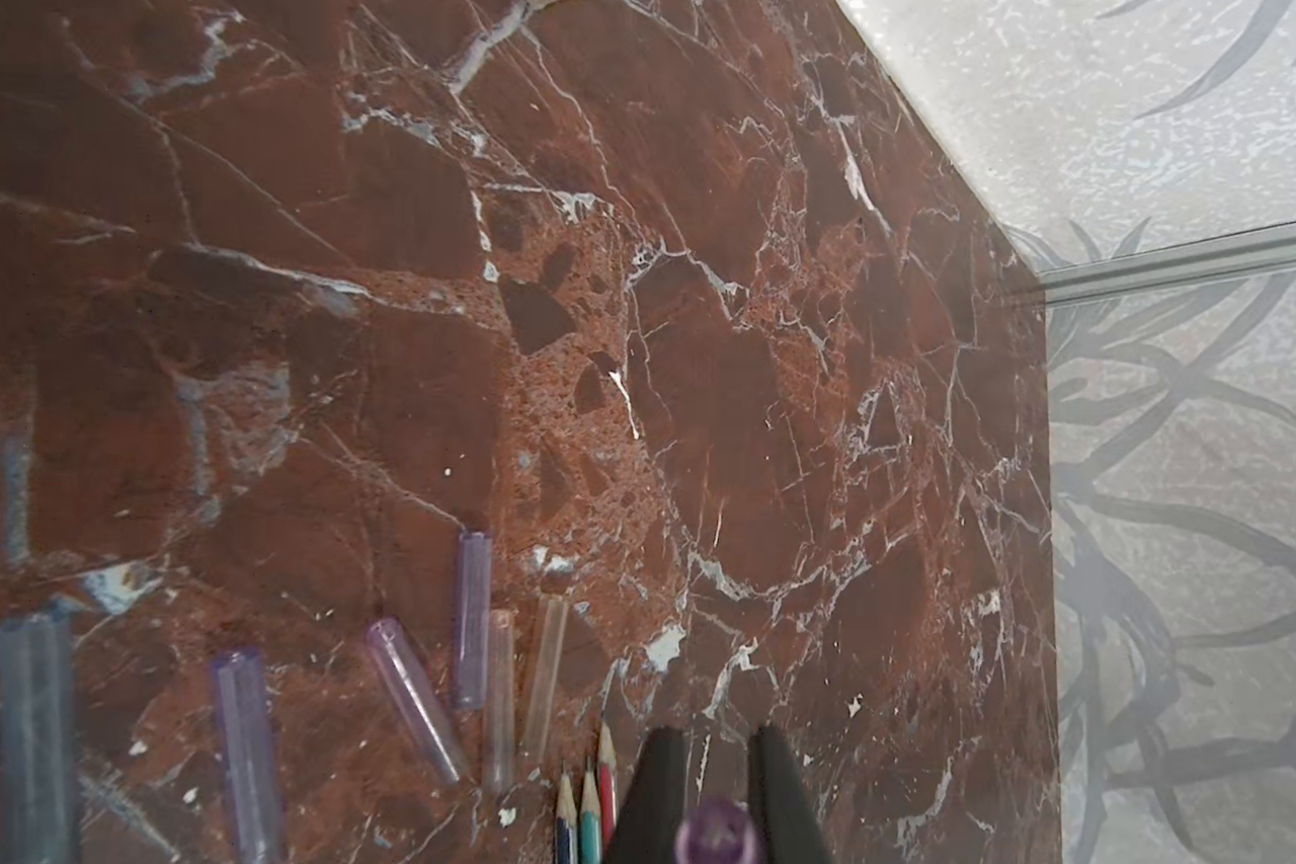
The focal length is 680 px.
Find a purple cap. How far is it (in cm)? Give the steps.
Position in the image: (391, 653)
Edges: (377, 621), (455, 782)
Size in pixels = sqrt((455 - 377)**2 + (782 - 621)**2) = 179 px
True size ~ 5.3 cm
Depth = focal length * true size / size in pixels = 680 * 5.3 / 179 = 20.1 cm
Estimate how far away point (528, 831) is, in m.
0.214
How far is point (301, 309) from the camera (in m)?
0.179
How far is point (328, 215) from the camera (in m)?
0.187
